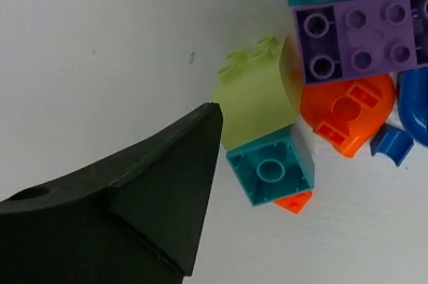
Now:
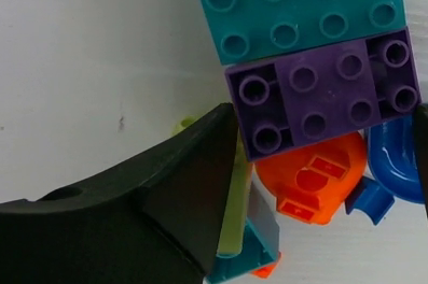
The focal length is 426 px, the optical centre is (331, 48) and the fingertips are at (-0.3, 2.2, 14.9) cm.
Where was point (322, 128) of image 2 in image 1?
[368, 63]
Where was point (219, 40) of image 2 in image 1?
out of view
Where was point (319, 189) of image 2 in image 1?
[352, 120]
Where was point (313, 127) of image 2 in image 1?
[361, 62]
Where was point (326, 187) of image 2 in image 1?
[357, 119]
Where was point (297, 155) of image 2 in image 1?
[342, 85]
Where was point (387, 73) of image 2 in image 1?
[424, 29]
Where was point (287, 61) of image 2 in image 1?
[344, 5]
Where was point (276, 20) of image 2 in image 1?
out of view
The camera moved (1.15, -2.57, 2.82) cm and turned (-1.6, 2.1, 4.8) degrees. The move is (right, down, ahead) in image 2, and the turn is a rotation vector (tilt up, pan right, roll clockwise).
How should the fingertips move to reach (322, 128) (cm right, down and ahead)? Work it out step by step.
Match in image 1: (368, 63)
Lens distortion: small
With the camera's turn undone = (368, 63) rotated by (1.6, -2.1, -4.8) degrees = (353, 49)
Shift in y = 49 - 128 = -79 px
Pixels from centre = 49 - 48 = 1 px
Depth = (focal length * move down - pixels from centre * move ahead) / shift = (426 * (-2.57) - 1 * 2.82) / (-79) = (-1094.82 - 2.82) / (-79) = -1097.64 / (-79) = 13.9 cm
Right of the camera = (x - centre x) * depth / focal length = (322 - 331) * 13.9 / 426 = -0.3 cm
Down from the camera = (y - centre y) * depth / focal length = (128 - 48) * 13.9 / 426 = 2.6 cm
From the fingertips = (right, down, depth) - fingertips = (-0.3, 2.6, 13.9) - (-0.3, 2.2, 14.9) = (0.0, 0.4, -1.0) cm
Between the fingers? yes
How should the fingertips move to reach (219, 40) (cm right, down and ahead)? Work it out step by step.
Match in image 1: out of view, so can't triangulate
Depth by eye: about 13.6 cm
Right of the camera = (x - centre x) * depth / focal length = (219 - 331) * 13.6 / 426 = -3.6 cm
Down from the camera = (y - centre y) * depth / focal length = (40 - 48) * 13.6 / 426 = -0.3 cm
From the fingertips = (right, down, depth) - fingertips = (-3.6, -0.3, 13.6) - (-0.3, 2.2, 14.9) = (-3.3, -2.5, -1.3) cm
Between the fingers? no
